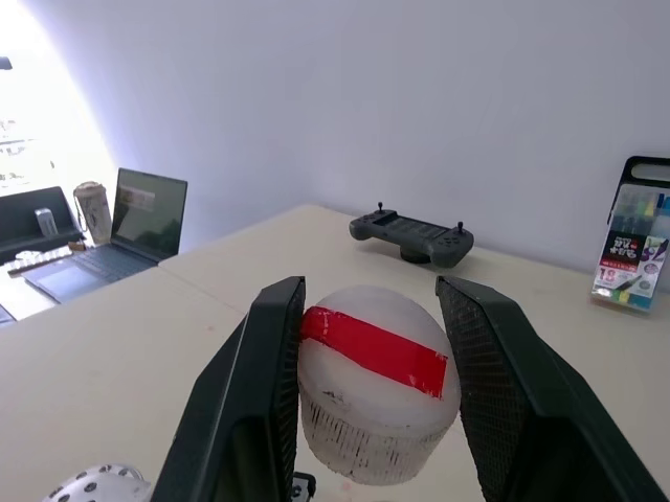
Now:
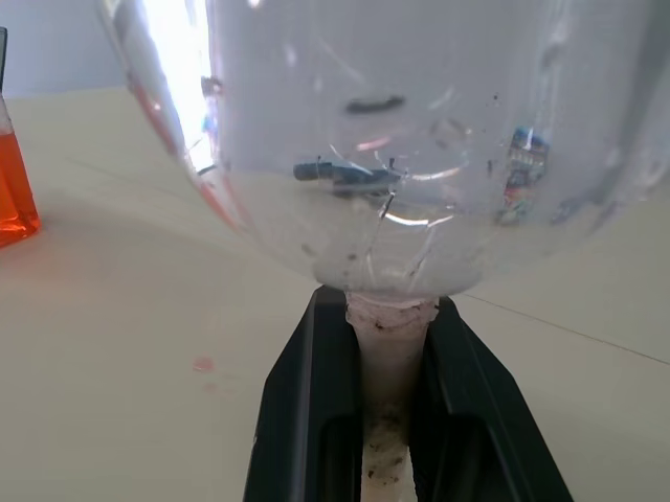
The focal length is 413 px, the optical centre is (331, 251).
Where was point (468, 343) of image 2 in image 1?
on the gripper
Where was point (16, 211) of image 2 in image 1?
hidden
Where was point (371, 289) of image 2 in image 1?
out of view
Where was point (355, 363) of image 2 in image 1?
on the gripper
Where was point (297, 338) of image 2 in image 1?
on the gripper
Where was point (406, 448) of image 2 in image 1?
out of view
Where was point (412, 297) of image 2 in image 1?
out of view
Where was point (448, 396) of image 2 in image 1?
on the gripper
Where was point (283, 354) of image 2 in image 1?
on the gripper
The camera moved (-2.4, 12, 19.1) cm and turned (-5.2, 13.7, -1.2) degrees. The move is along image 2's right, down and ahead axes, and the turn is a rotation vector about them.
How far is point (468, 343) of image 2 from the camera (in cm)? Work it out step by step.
Same point in image 1: it moves with the camera, so can't triangulate
Depth by eye ≈ 6.8 cm
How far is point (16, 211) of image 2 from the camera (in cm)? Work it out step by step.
Same point in image 1: hidden, so can't triangulate
Depth by eye ≈ 22.5 cm
